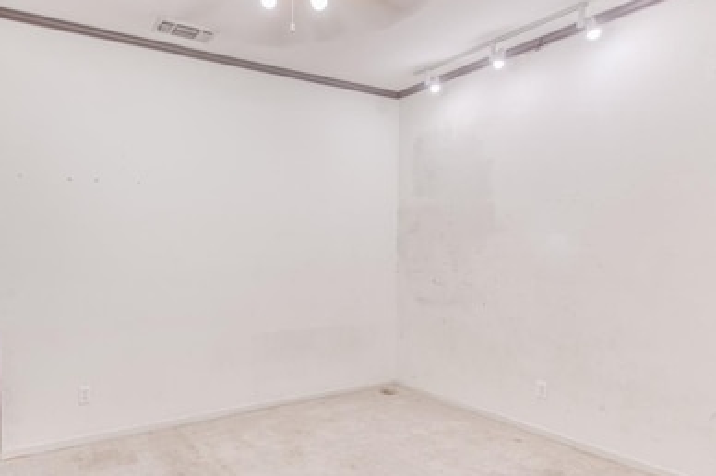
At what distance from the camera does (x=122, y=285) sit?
3.16 metres

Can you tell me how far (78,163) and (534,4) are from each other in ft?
9.79

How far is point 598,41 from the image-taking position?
353 centimetres

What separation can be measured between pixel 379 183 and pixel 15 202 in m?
3.02

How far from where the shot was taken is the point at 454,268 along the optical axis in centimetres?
431

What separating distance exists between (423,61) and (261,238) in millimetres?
1868

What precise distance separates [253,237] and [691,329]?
110 inches

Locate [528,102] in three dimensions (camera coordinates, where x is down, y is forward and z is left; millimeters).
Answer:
(-946, 3883, -1157)

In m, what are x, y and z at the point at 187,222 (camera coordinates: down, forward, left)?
(-0.11, 3.49, 1.27)

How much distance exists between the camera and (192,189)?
3.52 meters

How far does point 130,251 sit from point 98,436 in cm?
128

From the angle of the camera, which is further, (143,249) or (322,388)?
(322,388)

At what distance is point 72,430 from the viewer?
2911 mm

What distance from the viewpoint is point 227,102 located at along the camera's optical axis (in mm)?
3734

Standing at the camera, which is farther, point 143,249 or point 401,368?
point 401,368

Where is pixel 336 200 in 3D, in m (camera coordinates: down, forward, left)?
(-0.32, 4.41, 0.22)

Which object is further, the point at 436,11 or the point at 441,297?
the point at 441,297

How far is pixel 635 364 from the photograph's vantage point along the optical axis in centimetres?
329

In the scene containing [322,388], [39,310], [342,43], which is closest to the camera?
[39,310]

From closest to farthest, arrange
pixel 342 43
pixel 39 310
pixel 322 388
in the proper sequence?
pixel 39 310 → pixel 342 43 → pixel 322 388

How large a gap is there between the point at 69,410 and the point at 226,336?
1214 millimetres

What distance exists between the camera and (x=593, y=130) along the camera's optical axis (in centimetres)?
354

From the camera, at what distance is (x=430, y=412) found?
4.06 m
